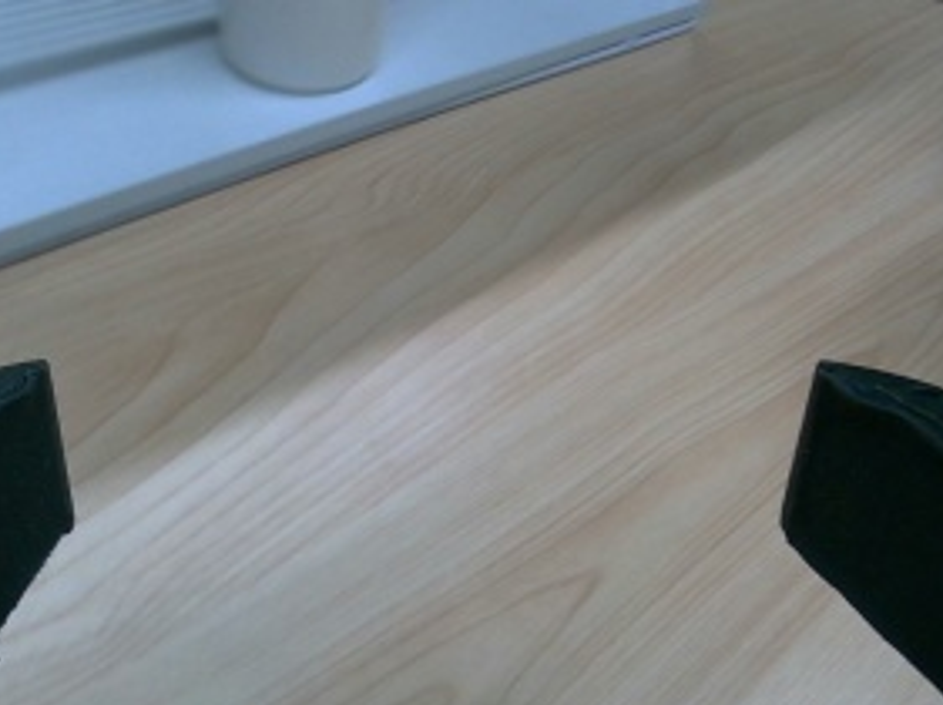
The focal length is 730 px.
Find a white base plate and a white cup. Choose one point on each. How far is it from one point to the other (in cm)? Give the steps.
White base plate: pixel (31, 119), depth ≈ 25.9 cm
White cup: pixel (300, 41), depth ≈ 26.3 cm
Gap across the image ≈ 10.0 cm
Depth gap = 26.3 - 25.9 = 0.4 cm
Total distance = √(gap across the image² + depth gap²) = √(10.0² + 0.4²) = 10.0 cm
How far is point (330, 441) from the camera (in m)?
0.20
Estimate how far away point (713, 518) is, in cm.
20.2
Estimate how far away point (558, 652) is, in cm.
17.5
